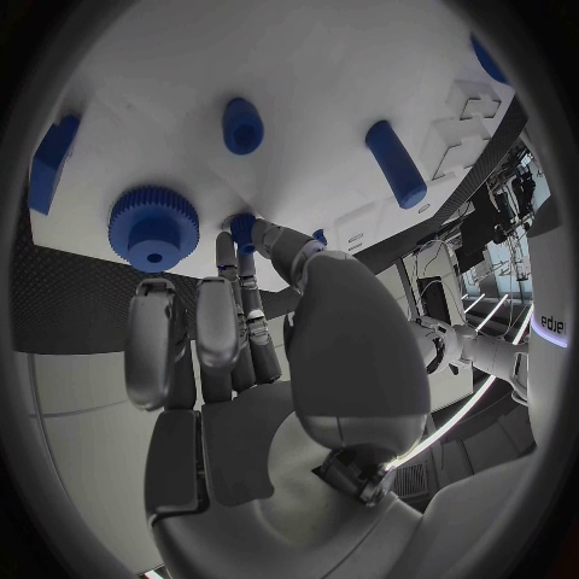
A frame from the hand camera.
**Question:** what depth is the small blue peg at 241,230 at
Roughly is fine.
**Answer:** About 5 inches.

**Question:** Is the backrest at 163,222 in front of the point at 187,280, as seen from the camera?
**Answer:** I'd need a view that shows the backrest, and this one doesn't.

